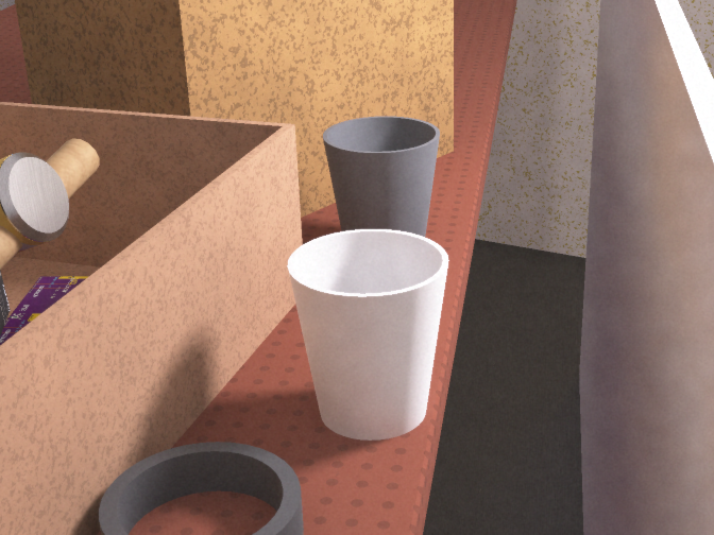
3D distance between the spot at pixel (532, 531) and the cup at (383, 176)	1.380 metres
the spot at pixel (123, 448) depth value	0.546 metres
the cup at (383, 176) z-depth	0.758 metres
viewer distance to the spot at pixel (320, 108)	0.867 metres
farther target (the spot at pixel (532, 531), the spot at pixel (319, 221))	the spot at pixel (532, 531)
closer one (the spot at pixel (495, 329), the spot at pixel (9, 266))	the spot at pixel (9, 266)
